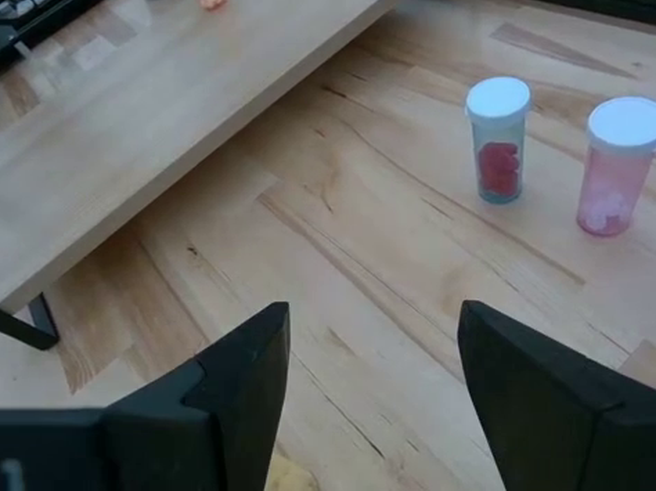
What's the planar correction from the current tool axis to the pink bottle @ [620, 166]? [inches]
It's 4.0 in to the right and 0.9 in up.

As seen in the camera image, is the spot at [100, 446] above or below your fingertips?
The spot at [100, 446] appears below the fingertips in the camera image.

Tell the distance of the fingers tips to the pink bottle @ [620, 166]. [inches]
The gap is 5.1 in.

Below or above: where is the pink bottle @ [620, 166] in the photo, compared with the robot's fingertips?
The pink bottle @ [620, 166] appears above the robot's fingertips in the photo.

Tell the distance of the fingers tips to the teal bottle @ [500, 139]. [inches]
The gap is 5.1 in.

